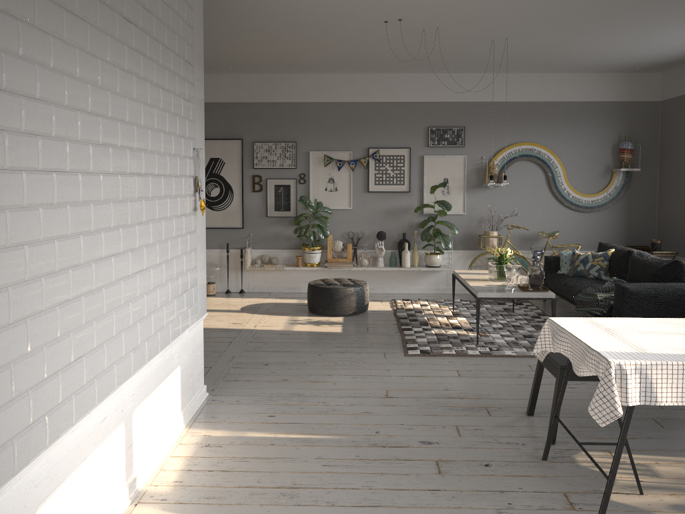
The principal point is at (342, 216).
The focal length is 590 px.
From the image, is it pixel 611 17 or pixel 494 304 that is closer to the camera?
pixel 611 17

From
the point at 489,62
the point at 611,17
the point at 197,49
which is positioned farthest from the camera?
the point at 489,62

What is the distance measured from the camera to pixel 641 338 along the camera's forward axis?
9.18ft

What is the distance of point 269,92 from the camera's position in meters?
8.10

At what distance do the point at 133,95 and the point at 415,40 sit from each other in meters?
3.97

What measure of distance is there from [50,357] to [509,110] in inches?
278

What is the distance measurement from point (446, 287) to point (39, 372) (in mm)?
6670

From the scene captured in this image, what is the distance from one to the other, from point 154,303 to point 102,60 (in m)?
1.28

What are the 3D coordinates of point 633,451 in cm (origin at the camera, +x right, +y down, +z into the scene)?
(165, 133, 336)

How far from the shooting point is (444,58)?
7048 mm

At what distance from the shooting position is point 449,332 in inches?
233

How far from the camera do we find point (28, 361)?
1.93 meters

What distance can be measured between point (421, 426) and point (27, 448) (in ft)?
7.85

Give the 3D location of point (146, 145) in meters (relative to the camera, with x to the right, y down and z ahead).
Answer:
(-0.99, -0.36, 2.99)

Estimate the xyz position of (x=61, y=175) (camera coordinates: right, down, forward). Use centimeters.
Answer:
(-102, -15, 214)

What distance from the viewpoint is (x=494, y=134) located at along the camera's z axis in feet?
26.4

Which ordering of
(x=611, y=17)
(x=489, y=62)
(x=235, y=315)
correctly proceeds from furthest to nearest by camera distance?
(x=489, y=62) > (x=235, y=315) > (x=611, y=17)

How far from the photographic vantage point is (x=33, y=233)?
1.96 m

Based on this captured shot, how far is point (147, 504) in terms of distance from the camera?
9.18ft

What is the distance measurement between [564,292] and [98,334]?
552cm

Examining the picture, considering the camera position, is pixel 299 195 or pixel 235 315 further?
pixel 299 195

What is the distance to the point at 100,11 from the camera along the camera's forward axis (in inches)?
96.7

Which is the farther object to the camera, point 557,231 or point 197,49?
point 557,231
